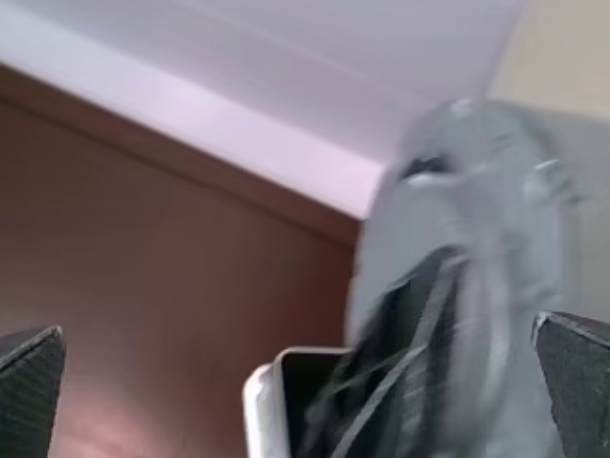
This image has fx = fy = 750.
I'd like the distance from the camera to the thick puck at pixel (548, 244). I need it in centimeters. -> 12.3
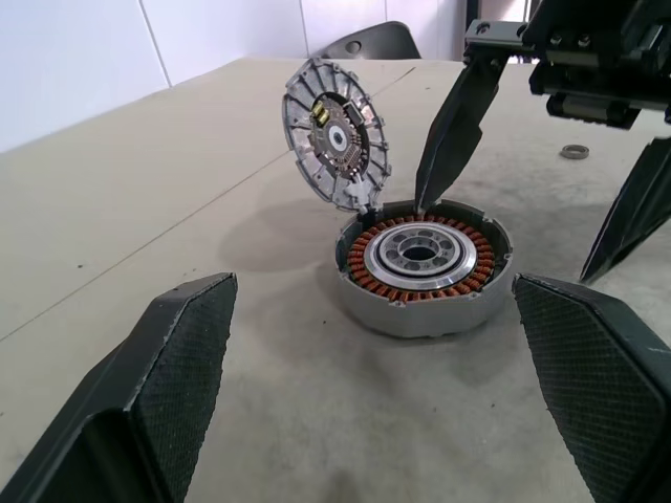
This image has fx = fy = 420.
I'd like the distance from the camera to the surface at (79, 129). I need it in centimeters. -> 56.5
